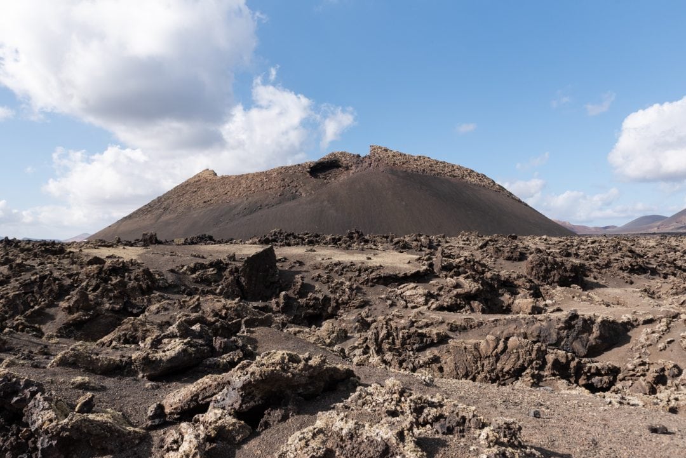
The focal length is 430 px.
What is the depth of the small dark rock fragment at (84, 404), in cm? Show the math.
Edges: (86, 392), (86, 413)
Real span ≈ 23.2 cm
Apparent span = 413 - 392 = 21 px
Distance = focal length · real span / apparent span = 430 · 23.2 / 21 = 475.0 cm
